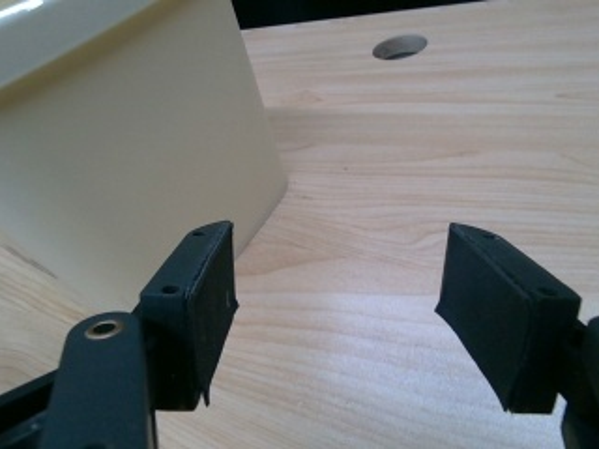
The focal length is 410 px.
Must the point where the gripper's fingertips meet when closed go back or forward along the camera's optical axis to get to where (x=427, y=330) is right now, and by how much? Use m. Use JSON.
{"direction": "forward", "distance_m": 0.067}

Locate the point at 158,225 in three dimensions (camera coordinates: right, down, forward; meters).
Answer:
(-0.066, 0.000, 0.191)

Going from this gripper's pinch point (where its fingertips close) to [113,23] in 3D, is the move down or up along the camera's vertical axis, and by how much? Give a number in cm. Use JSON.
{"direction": "up", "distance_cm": 7.9}

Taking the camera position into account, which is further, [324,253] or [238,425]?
[324,253]

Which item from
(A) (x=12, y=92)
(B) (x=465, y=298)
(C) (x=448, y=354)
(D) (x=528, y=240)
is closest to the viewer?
(B) (x=465, y=298)

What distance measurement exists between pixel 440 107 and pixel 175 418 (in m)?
0.26

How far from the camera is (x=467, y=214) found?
21.7 centimetres

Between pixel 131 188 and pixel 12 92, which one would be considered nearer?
pixel 12 92

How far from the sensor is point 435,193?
234 mm

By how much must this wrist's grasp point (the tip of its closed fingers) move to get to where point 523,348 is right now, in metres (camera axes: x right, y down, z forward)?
(0.029, 0.015, -0.042)

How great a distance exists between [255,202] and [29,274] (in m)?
0.18

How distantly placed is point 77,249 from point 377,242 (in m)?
0.14

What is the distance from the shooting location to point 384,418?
159mm

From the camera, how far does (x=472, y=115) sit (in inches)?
10.82

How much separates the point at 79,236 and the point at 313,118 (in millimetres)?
211

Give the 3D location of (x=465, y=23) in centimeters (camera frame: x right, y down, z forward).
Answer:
(15.4, -18.7, 37.3)

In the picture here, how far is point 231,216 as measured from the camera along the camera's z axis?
230mm

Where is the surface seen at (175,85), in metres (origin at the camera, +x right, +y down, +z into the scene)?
(-0.054, -0.061, 0.178)

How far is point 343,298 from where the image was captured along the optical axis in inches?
8.00

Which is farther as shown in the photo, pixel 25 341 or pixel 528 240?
pixel 25 341

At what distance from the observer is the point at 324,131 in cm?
30.9

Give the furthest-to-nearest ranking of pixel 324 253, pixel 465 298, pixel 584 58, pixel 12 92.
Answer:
1. pixel 584 58
2. pixel 324 253
3. pixel 12 92
4. pixel 465 298

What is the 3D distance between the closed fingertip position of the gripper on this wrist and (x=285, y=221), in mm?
142

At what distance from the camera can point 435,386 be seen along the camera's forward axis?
16.2cm

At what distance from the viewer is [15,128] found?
132 mm

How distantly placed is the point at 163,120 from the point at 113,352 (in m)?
0.14

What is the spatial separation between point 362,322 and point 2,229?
0.15m
